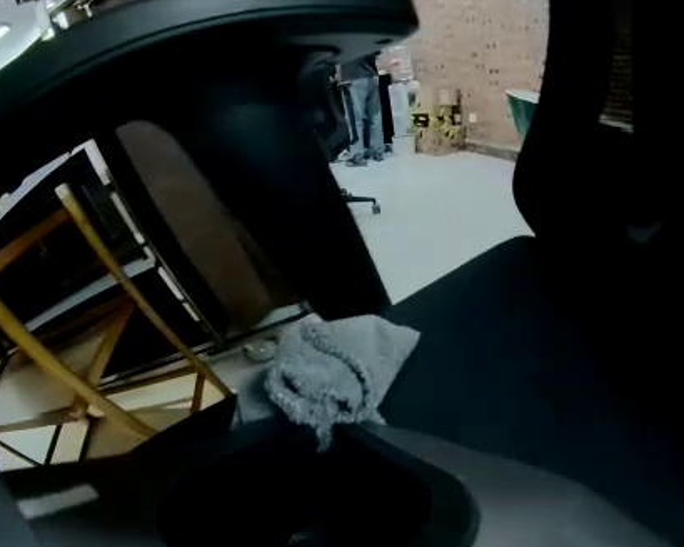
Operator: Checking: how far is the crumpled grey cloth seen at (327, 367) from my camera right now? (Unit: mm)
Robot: 102 mm
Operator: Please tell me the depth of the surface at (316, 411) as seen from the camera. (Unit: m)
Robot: 0.094 m
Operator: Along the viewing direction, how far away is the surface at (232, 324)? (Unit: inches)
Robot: 25.3 in
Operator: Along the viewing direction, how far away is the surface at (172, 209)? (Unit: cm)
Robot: 46.9 cm
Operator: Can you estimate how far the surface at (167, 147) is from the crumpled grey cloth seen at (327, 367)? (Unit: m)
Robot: 0.543 m
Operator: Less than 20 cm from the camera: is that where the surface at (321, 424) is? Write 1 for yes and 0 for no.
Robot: 1
